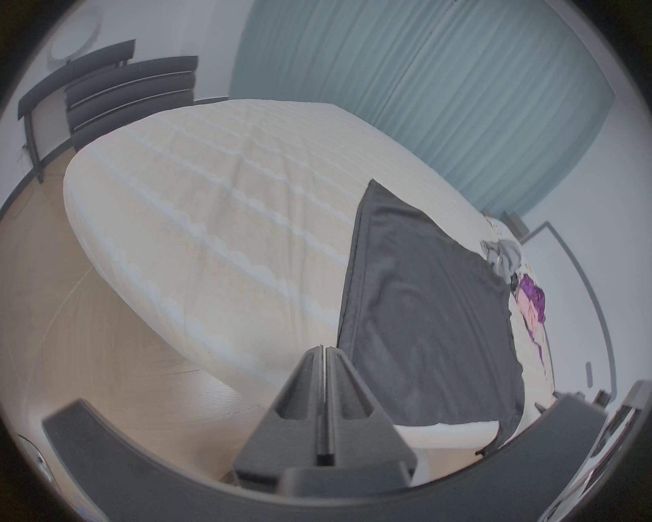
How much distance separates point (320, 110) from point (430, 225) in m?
0.802

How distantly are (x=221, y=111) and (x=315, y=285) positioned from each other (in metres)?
0.518

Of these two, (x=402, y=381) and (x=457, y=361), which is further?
(x=457, y=361)

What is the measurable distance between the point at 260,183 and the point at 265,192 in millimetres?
22

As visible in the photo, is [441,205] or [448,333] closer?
[448,333]

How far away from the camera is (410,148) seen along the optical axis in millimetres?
1277

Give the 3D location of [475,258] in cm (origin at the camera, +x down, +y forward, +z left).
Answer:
(-0.8, 40.7, -42.9)

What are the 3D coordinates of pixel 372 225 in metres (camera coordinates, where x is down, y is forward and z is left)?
(-0.059, 0.286, -0.079)

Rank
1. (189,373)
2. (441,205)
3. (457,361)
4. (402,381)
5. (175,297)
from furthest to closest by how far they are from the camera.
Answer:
(441,205) > (189,373) > (457,361) > (402,381) > (175,297)

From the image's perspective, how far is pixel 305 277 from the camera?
0.188 meters

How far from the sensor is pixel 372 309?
0.641 ft

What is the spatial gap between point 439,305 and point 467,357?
102 mm

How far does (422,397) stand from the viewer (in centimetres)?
15.7

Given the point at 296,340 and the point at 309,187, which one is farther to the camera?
the point at 309,187

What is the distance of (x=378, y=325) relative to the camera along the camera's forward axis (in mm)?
186

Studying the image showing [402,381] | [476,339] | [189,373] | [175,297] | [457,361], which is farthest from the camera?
[189,373]

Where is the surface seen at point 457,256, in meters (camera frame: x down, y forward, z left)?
(-0.011, 0.362, -0.317)

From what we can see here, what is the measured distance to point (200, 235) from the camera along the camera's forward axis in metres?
0.159

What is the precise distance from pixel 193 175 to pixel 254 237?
137 millimetres

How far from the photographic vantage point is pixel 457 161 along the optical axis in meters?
1.180

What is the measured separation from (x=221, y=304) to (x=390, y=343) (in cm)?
17.8

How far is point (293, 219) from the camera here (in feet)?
0.742

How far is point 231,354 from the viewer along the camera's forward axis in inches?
5.01
